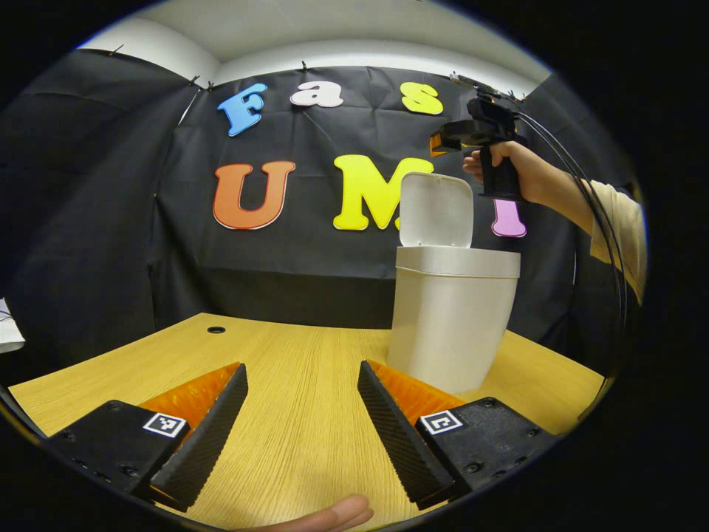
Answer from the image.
[request] Work out how far the spot at pixel (467, 272) is from the spot at pixel (207, 268). (Unit: millimetres)
[reply] About 724 millimeters
[request] For this image, determine the depth of the spot at pixel (207, 268). (Unit: millimetres)
[reply] About 659 millimeters
[request] In this picture, how far from the camera is the spot at pixel (389, 106), in millimetres?
[reply] About 755 millimeters
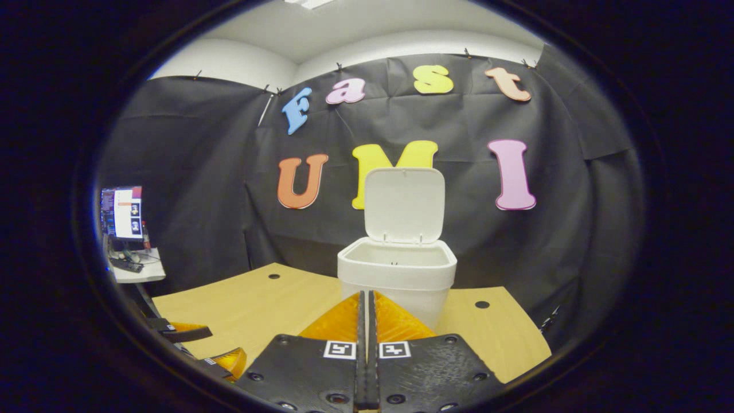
[request] Work out how far the spot at pixel (337, 127) is from the spot at pixel (237, 322). (Unit: millimetres)
[reply] About 1000 millimeters
[request] For this image, determine the depth of the spot at pixel (337, 127). (Unit: millimetres)
[reply] About 805 millimeters
[request] In this picture, how far from the camera is the spot at pixel (425, 130), in millimetres?
[reply] About 652 millimeters
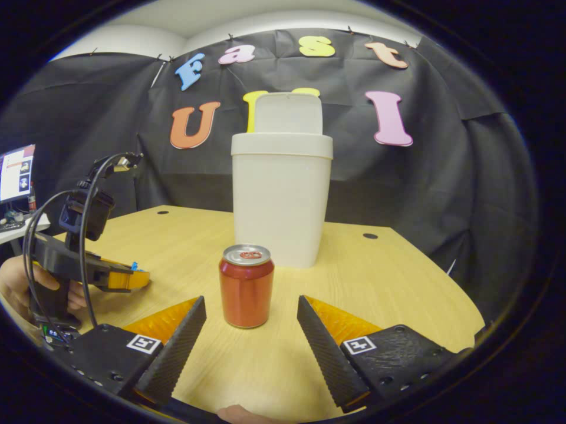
[request] Work out how far the spot at pixel (392, 157) is from the spot at pixel (344, 320). (Unit: millimetres)
[reply] About 740 millimeters
[request] For this image, determine the depth of the spot at pixel (392, 157). (Unit: millimetres)
[reply] About 630 millimeters
[request] In this picture, how far from the camera is the spot at pixel (394, 308), in millimetres?
[reply] About 231 millimeters
